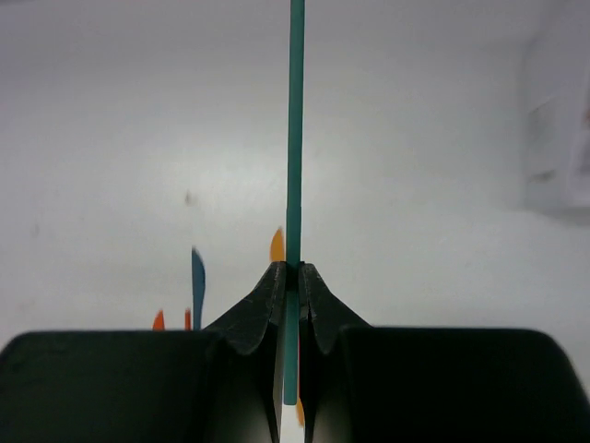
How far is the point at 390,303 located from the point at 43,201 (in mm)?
396

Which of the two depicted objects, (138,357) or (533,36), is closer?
(138,357)

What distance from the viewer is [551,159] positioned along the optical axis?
30.0cm

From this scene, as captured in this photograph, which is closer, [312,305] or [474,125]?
[312,305]

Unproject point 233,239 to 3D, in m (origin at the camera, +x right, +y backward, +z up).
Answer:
(-0.059, -0.368, -0.020)

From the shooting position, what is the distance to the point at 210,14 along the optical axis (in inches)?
15.27

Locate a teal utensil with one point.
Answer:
(296, 138)

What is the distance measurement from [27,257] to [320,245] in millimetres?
336

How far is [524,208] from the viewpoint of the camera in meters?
0.320

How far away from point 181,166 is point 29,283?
22.4 centimetres

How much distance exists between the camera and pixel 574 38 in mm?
320

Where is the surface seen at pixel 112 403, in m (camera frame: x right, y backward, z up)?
(-0.015, -0.030, -0.016)

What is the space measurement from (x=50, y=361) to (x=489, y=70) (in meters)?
0.393

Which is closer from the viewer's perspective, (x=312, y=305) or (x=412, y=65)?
(x=312, y=305)

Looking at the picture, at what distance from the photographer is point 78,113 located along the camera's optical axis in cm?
41.1

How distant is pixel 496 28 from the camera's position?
1.094ft

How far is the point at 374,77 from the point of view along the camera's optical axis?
0.352m

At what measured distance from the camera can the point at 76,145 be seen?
1.340 feet
